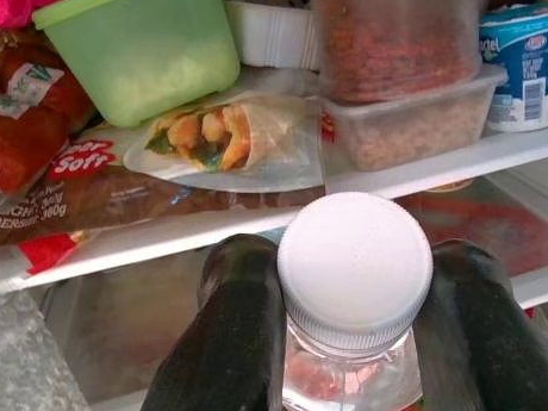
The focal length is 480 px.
The camera is separated from the white cap by 0.089 m.
Side to side, the width of the white cap is about 0.028 m.
